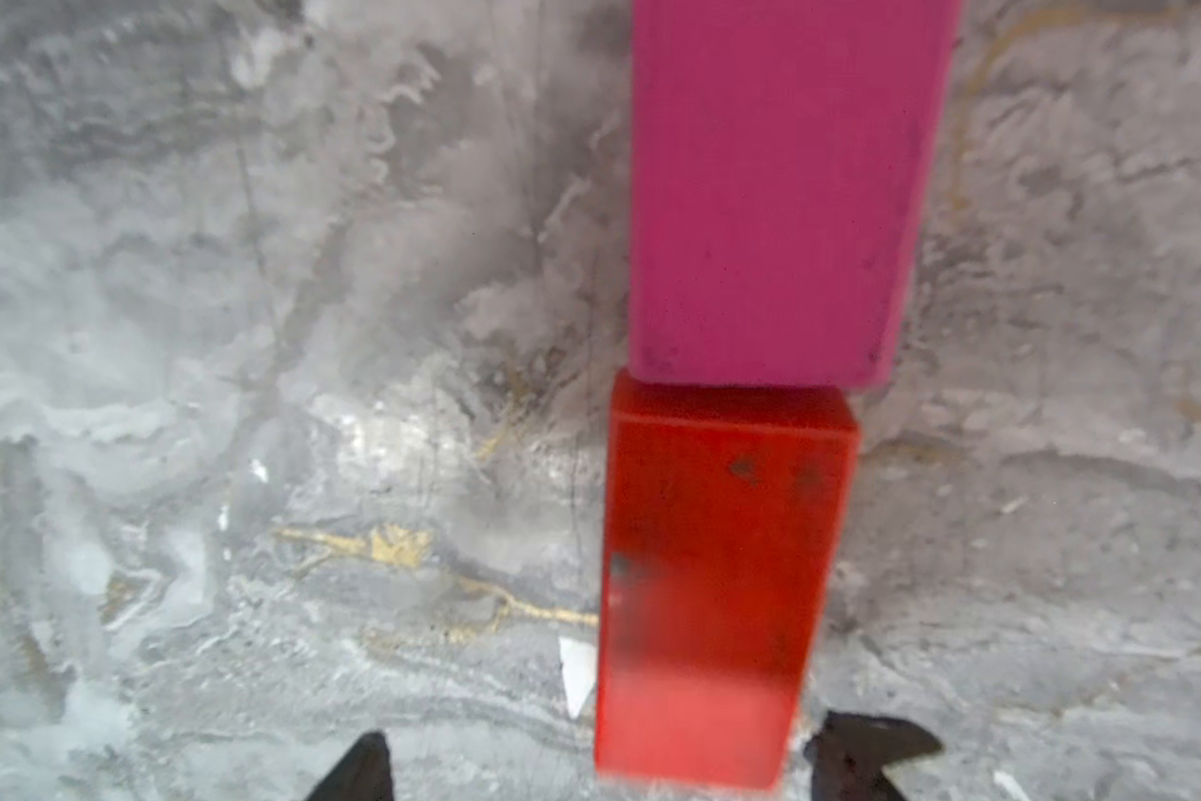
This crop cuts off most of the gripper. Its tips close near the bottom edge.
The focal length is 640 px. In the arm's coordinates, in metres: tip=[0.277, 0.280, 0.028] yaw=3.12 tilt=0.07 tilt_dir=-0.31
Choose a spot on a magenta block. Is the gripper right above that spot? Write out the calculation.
Magenta block: pixel (786, 109)
Where the gripper would land: (612, 757)
Offset right in the image: about 0.015 m
Offset up in the image: about 0.085 m
Image right, in the arm's axes = (cos(yaw), sin(yaw)) = (cos(3.12), sin(3.12)) = (-1.000, 0.022)
Image up, in the arm's axes = (-sin(yaw), cos(yaw)) = (-0.022, -1.000)
Move = offset right * image right + offset up * image up = 0.015 * (-1.000, 0.022) + 0.085 * (-0.022, -1.000) = (-0.017, -0.085) m
Goal = tip + move = (0.277, 0.280) + (-0.017, -0.085) = (0.260, 0.195) m
Length of the move = sqrt((-0.017)^2 + (-0.085)^2) = 0.087 m
Lined up (within 0.02 m)? 0.087 >= 0.02, so no
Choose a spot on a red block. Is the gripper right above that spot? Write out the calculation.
Red block: pixel (721, 574)
Where the gripper would land: (612, 757)
Offset right in the image: about 0.014 m
Offset up in the image: about 0.035 m
Image right, in the arm's axes = (cos(yaw), sin(yaw)) = (cos(3.12), sin(3.12)) = (-1.000, 0.022)
Image up, in the arm's axes = (-sin(yaw), cos(yaw)) = (-0.022, -1.000)
Move = offset right * image right + offset up * image up = 0.014 * (-1.000, 0.022) + 0.035 * (-0.022, -1.000) = (-0.015, -0.035) m
Goal = tip + move = (0.277, 0.280) + (-0.015, -0.035) = (0.262, 0.245) m
Length of the move = sqrt((-0.015)^2 + (-0.035)^2) = 0.038 m
Lined up (within 0.02 m)? 0.038 >= 0.02, so no
